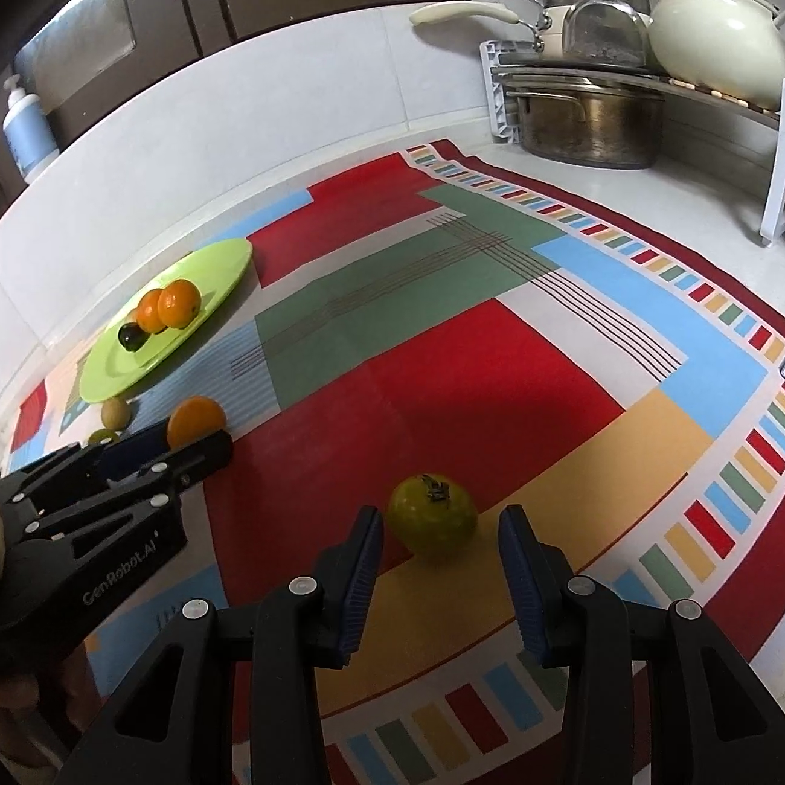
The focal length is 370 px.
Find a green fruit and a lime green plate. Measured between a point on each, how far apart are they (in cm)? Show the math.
Green fruit: at (433, 516), depth ≈ 11.1 cm
Lime green plate: at (215, 268), depth ≈ 29.6 cm
Gap across the image ≈ 28.1 cm
Depth gap = 29.6 − 11.1 = 18.5 cm
Distance = √(gap across the image² + depth gap²) = √(28.1² + 18.5²) = 33.6 cm
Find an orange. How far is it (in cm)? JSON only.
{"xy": [198, 415], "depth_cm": 15.7}
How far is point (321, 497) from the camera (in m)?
0.147
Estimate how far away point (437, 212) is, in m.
0.293
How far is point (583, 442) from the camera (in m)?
0.143
